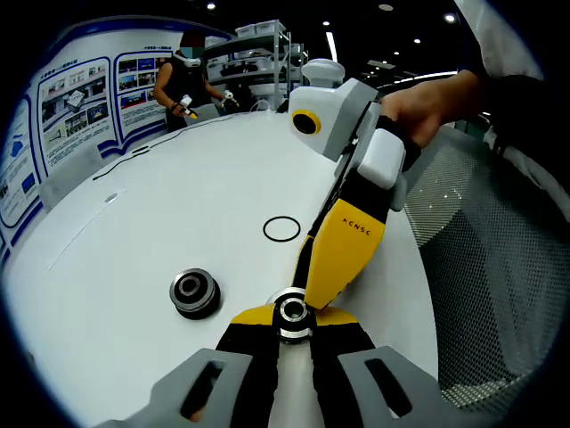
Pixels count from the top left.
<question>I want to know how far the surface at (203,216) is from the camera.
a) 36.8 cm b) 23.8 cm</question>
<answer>b</answer>
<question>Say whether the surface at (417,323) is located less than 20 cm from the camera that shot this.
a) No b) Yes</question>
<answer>b</answer>
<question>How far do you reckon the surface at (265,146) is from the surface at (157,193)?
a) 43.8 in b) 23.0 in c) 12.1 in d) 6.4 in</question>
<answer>c</answer>
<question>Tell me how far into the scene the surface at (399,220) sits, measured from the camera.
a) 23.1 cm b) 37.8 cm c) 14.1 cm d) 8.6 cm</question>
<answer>a</answer>
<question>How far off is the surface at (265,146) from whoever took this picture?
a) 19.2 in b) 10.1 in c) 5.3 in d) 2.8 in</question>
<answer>a</answer>
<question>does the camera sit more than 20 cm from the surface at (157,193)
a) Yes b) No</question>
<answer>a</answer>
